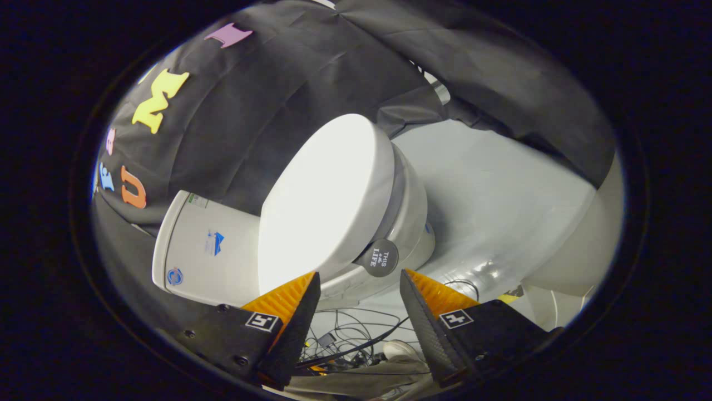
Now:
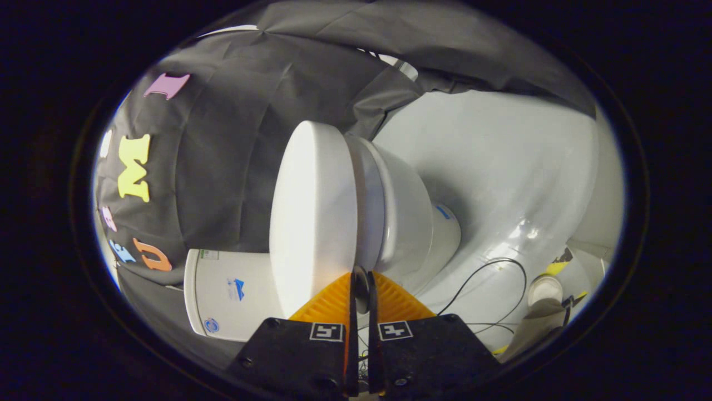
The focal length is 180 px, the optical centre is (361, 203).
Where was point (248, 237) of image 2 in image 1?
[233, 194]
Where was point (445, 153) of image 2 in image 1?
[445, 176]
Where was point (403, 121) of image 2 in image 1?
[417, 137]
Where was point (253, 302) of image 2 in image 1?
[227, 261]
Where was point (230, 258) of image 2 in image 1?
[216, 212]
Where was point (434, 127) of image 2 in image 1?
[444, 151]
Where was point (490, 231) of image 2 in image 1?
[460, 254]
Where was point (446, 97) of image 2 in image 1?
[466, 129]
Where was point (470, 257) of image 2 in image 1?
[436, 271]
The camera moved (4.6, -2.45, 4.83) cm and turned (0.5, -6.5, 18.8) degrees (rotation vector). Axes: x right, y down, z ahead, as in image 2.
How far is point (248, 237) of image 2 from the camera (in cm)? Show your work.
Same point in image 1: (233, 194)
Lens distortion: too large to triangulate
Depth by eye ≈ 96.2 cm
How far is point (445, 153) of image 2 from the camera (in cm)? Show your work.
Same point in image 1: (445, 176)
Lens distortion: too large to triangulate
Depth by eye ≈ 50.1 cm
